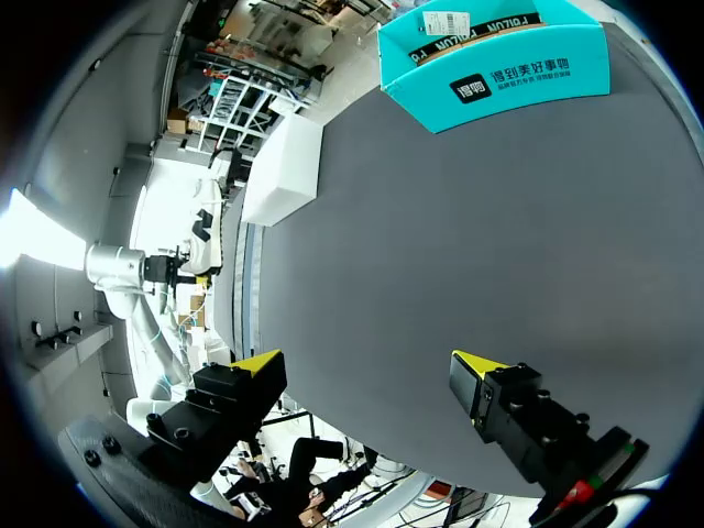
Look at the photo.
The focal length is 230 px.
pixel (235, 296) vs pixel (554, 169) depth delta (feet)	4
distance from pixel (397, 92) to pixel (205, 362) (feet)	16
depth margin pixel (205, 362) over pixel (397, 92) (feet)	10
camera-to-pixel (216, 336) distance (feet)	12
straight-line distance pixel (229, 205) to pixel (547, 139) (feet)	14
